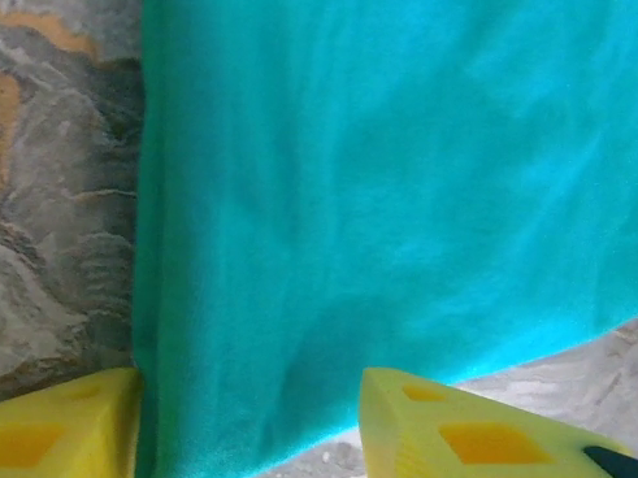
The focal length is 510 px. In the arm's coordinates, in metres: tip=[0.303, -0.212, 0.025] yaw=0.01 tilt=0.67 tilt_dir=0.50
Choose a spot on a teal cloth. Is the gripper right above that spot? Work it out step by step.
Teal cloth: at (398, 165)
Spot straight below the gripper: (251, 396)
Error right in the picture ≈ 0.038 m
Error up in the picture ≈ 0.040 m
Picture right, in the arm's axes = (cos(yaw), sin(yaw)) = (cos(0.01), sin(0.01)) = (1.000, 0.010)
Picture up, in the arm's axes = (-sin(yaw), cos(yaw)) = (-0.010, 1.000)
Move = error right * picture right + error up * picture up = 0.038 * (1.000, 0.010) + 0.040 * (-0.010, 1.000) = (0.038, 0.040) m
Goal = tip + move = (0.303, -0.212) + (0.038, 0.040) = (0.341, -0.172) m
Length of the move = sqrt(0.038^2 + 0.040^2) = 0.055 m
Lined up (within 0.02 m)? 0.055 >= 0.02, so no
